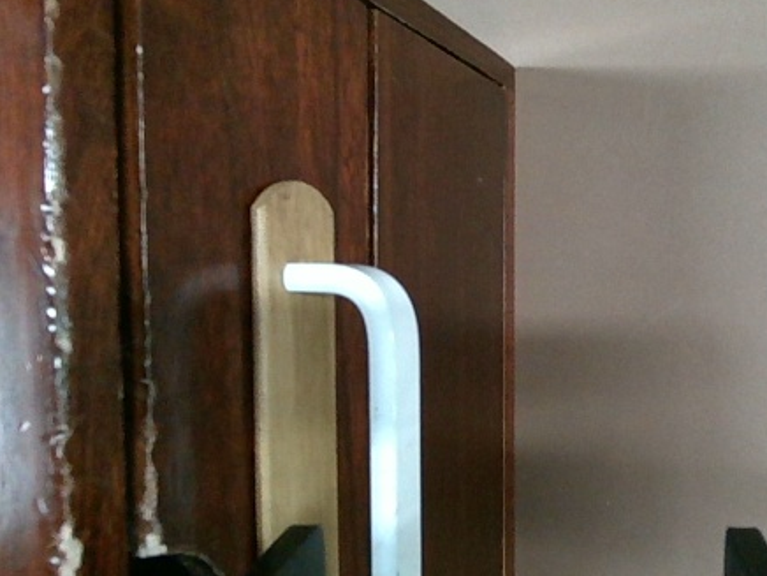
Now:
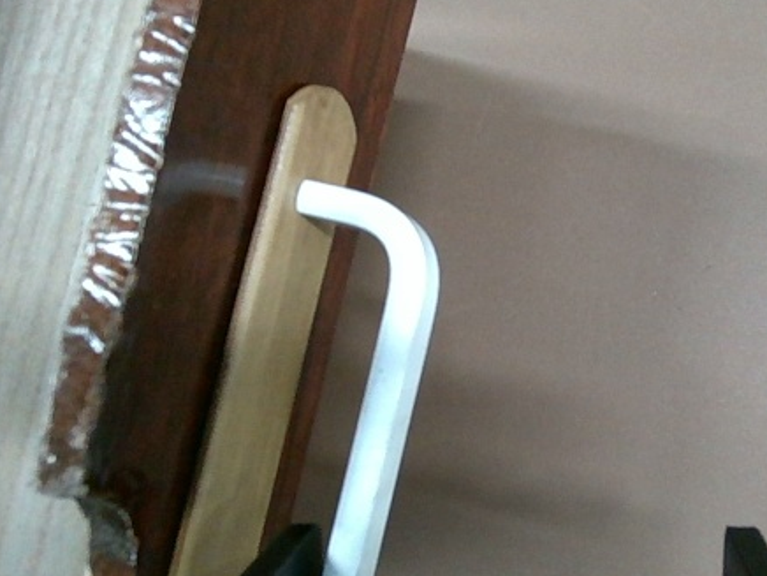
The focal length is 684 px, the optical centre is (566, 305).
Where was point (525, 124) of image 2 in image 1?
[690, 116]
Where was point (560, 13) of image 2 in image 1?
out of view
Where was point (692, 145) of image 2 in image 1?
out of view
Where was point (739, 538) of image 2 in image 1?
on the gripper
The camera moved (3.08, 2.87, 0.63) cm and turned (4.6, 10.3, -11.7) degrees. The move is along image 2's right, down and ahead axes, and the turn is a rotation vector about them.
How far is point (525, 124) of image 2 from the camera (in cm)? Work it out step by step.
Match in image 1: (690, 116)
Lens distortion: small
Without the rotation = (690, 116) rotated by (-4.6, -10.3, 11.7) degrees = (594, 192)
Shift in x = 594 - 525 = 69 px
Pixels from centre = 594 - 566 = 28 px
Depth = (focal length * move right - pixels from centre * move ahead) / shift = (684 * 3.08 - 28 * 0.63) / 69 = (2106.72 - 17.64) / 69 = 2089.08 / 69 = 30.3 cm
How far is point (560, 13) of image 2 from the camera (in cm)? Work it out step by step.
Match in image 1: out of view, so can't triangulate
Estimated depth: about 29.8 cm
